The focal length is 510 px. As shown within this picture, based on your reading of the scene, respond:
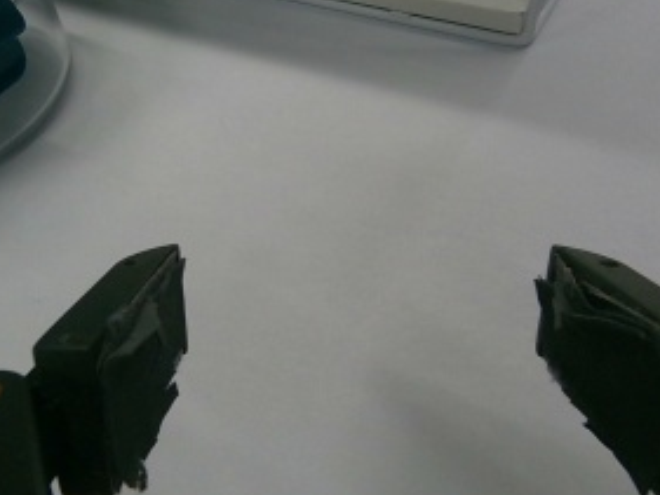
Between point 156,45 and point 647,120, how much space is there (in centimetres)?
22.3

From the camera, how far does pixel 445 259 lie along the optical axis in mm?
169

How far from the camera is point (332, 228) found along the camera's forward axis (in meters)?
0.182

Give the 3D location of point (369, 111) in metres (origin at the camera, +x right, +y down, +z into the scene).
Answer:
(0.016, -0.056, 0.211)

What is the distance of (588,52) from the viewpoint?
21.3cm

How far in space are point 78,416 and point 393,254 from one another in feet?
0.401

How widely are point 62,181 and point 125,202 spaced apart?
0.115 feet

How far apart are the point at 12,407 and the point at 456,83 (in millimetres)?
199

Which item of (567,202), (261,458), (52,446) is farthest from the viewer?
(567,202)

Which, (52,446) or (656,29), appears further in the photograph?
(656,29)

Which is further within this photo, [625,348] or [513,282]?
[513,282]

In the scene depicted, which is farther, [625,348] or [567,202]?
[567,202]

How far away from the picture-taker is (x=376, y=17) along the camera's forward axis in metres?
0.241

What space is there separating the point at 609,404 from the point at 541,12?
194 mm

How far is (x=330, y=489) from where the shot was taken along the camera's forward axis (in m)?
0.136

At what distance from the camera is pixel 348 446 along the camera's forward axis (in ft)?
0.463

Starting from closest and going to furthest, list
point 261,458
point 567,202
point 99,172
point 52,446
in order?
point 52,446 → point 261,458 → point 567,202 → point 99,172

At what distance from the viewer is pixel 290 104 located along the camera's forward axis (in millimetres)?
220

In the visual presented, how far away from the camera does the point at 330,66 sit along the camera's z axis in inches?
9.04

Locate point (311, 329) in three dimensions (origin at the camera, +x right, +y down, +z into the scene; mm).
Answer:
(-6, 26, 162)

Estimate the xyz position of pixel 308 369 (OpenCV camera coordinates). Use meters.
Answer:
(-0.006, 0.037, 0.155)

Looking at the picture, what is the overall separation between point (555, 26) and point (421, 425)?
0.183m

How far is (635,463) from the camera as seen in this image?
7.5cm
